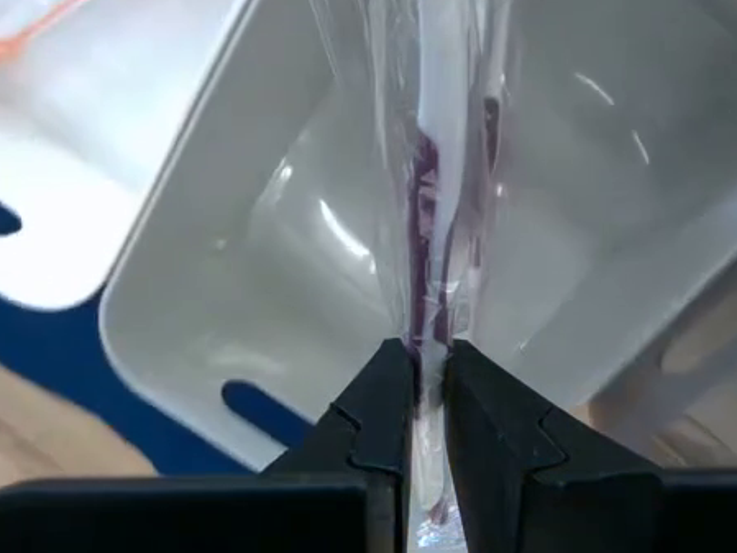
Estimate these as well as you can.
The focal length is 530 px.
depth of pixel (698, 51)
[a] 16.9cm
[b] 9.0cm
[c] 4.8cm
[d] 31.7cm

[a]

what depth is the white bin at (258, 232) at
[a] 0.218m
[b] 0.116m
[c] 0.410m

[a]

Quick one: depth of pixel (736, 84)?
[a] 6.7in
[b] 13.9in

[a]

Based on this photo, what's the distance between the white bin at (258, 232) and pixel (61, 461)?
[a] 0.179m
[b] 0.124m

[a]

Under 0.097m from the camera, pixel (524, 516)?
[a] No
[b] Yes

[b]

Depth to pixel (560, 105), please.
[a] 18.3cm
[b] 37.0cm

[a]

